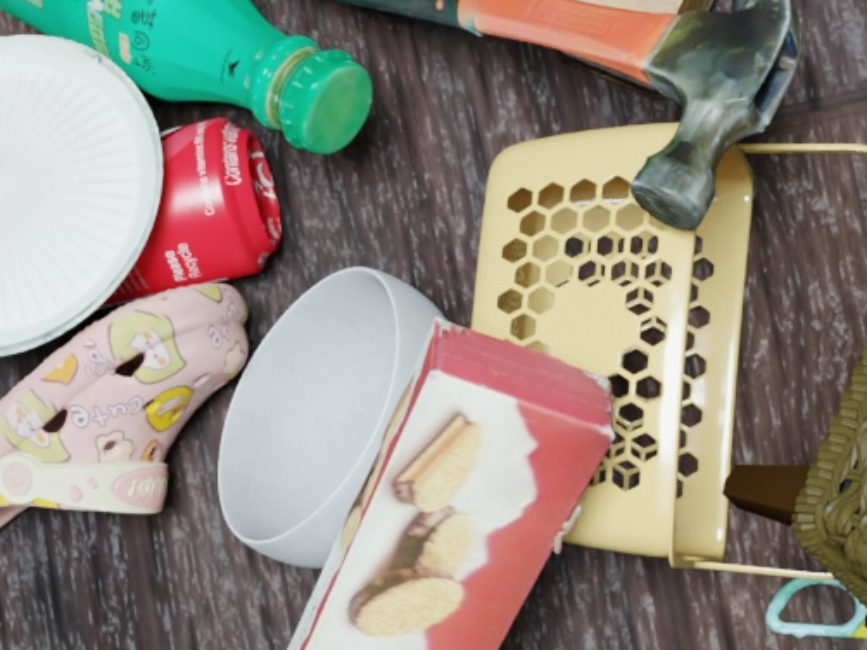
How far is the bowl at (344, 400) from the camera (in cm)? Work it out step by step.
Endpoints: (380, 271), (245, 545)
Actual size: about 13.7 cm
Size in the image = sqrt((380 - 245)^2 + (545 - 271)^2) = 305 px
Focal length: about 1580 px
Depth = focal length * actual size / size in the image = 1580 * 13.7 / 305 = 71.0 cm
